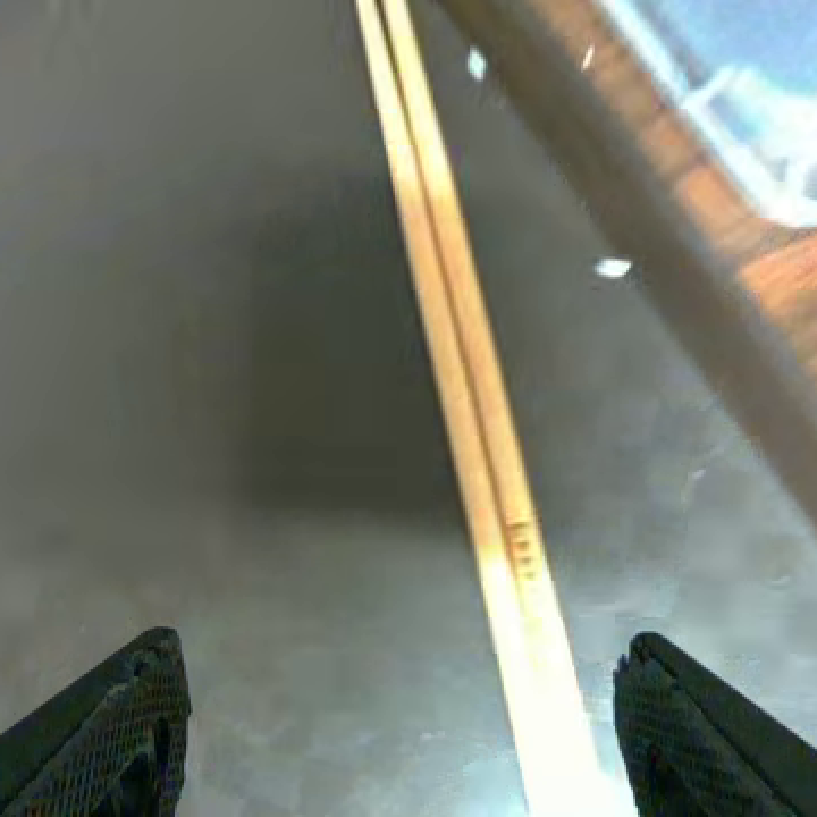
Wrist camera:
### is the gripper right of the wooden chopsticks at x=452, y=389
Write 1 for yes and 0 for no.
0

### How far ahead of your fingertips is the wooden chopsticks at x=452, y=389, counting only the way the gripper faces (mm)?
~93mm.

